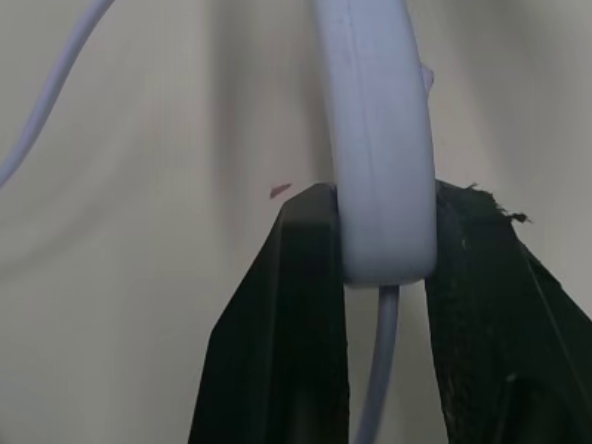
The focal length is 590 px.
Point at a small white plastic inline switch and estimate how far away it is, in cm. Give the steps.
Pixel: (375, 89)
Opposite edges: (327, 114), (426, 102)
Apparent size = √((426 − 327)² + (114 − 102)²) = 100 px
Real size ≈ 1.3 cm
Depth = focal length × real size ÷ apparent size = 590 × 1.3 ÷ 100 = 7.7 cm
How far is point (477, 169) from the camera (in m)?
0.158
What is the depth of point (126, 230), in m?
0.171
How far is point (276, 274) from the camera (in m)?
0.070
